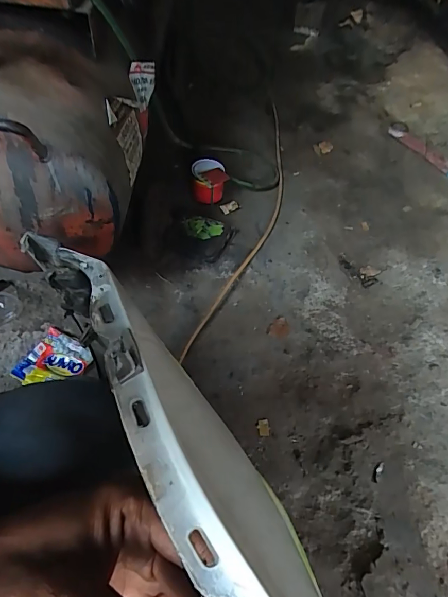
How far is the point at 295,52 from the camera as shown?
1405 millimetres

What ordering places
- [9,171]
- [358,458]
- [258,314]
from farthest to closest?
[258,314] → [358,458] → [9,171]

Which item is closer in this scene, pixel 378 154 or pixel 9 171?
pixel 9 171

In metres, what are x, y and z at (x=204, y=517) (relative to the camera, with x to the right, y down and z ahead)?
(-0.007, 0.074, 0.135)

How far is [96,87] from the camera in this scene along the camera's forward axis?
51.0 centimetres

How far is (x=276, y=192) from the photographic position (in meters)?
0.94

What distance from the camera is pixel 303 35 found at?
4.696 feet

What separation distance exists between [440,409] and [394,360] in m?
0.11

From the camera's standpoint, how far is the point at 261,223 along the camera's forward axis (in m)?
0.88

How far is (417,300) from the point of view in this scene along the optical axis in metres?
0.80

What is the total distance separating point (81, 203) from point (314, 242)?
0.53 meters

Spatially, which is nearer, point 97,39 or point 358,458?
point 97,39

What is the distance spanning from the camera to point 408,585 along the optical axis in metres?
0.52

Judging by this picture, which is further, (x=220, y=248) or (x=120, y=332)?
(x=220, y=248)

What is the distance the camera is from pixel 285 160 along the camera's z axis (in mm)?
1066

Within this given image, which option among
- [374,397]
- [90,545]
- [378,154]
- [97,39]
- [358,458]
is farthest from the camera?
[378,154]

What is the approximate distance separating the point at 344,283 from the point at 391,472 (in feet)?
1.19

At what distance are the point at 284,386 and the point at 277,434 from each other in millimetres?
83

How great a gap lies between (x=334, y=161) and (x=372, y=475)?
2.504ft

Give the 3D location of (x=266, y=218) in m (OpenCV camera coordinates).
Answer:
(0.095, -0.177, 0.884)

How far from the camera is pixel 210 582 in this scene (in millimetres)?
124

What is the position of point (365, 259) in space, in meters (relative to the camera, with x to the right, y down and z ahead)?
(0.307, -0.084, 0.870)

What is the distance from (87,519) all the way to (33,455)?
0.08 m
